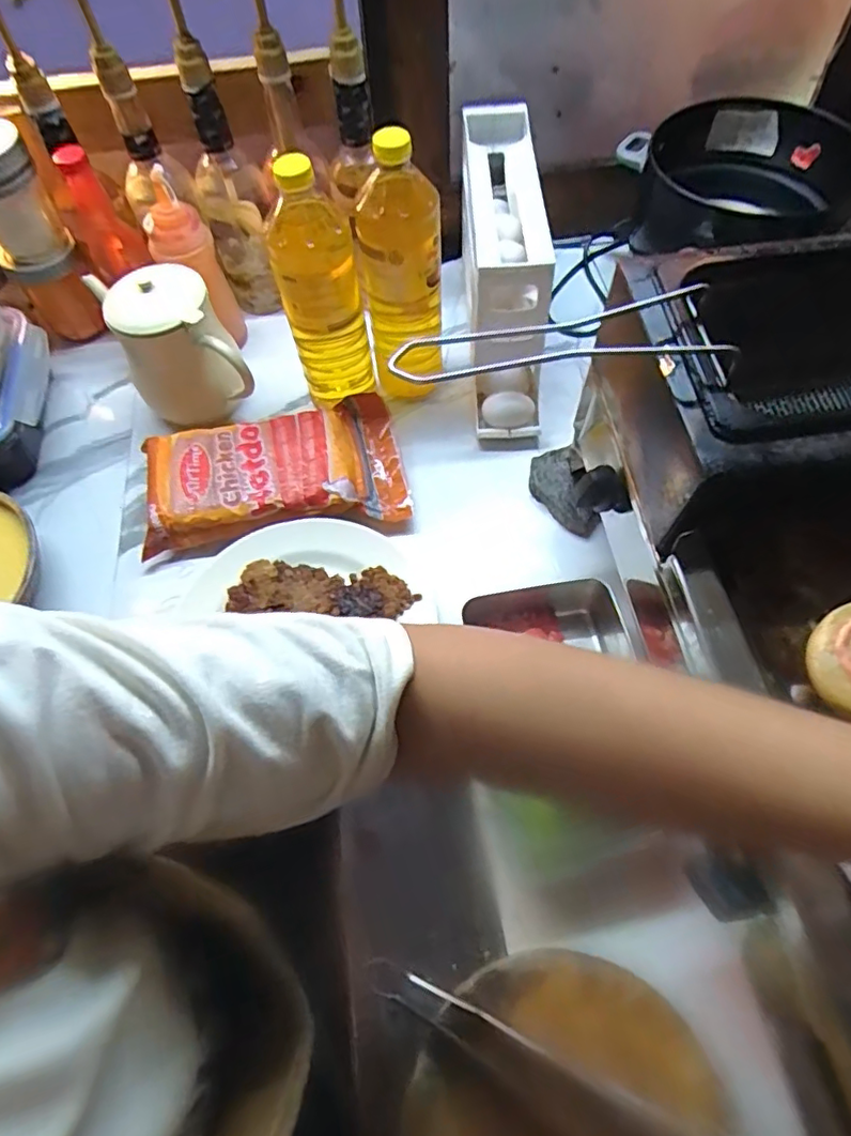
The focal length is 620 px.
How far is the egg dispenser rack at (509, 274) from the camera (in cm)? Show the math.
Edge pixels: (495, 104), (524, 441)
Actual size: about 37.0 cm
Size in pixels = sqrt((524 - 495)^2 + (441 - 104)^2) = 338 px
Distance = focal length * actual size / size in pixels = 620 * 37.0 / 338 = 67.9 cm
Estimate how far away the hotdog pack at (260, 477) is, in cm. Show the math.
Edge pixels: (146, 492), (401, 458)
Actual size: about 26.9 cm
Size in pixels = sqrt((401 - 146)^2 + (492 - 458)^2) = 257 px
Distance = focal length * actual size / size in pixels = 620 * 26.9 / 257 = 64.9 cm
